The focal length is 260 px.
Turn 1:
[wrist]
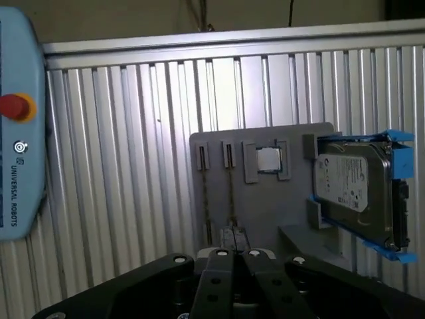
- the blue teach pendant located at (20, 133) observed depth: 329 mm
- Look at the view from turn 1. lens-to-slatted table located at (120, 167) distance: 372 mm
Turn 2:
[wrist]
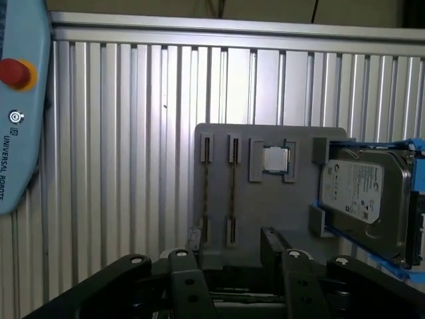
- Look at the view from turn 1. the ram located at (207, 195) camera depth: 369 mm
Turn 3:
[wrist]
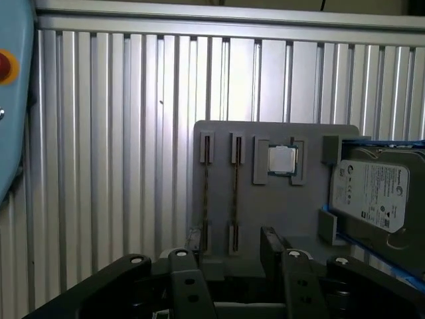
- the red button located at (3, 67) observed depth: 267 mm
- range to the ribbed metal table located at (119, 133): 322 mm
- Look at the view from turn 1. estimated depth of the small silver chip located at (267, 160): 363 mm
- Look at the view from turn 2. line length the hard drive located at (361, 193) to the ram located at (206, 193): 183 mm
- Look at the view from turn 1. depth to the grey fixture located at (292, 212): 378 mm
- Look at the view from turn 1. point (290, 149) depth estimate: 370 mm
